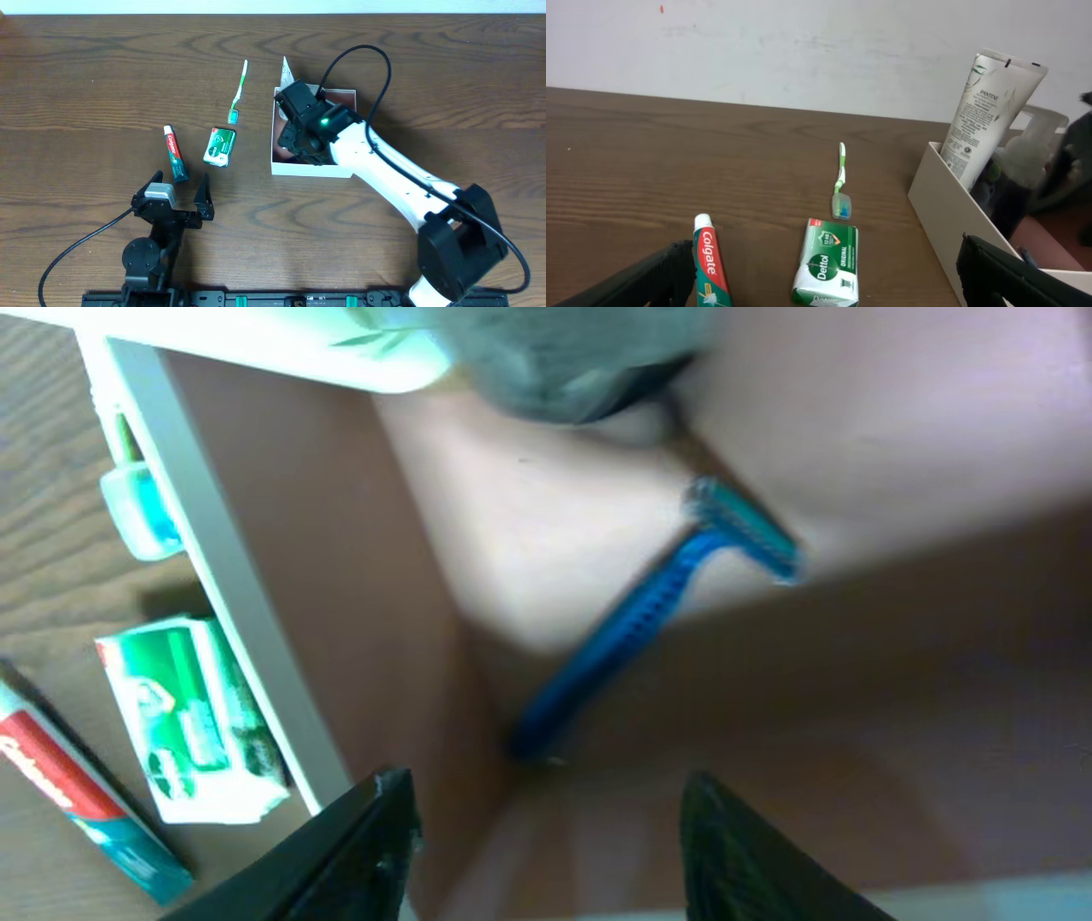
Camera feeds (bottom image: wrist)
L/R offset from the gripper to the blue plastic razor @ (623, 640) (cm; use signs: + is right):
2.6
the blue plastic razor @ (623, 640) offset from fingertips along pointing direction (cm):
8.9
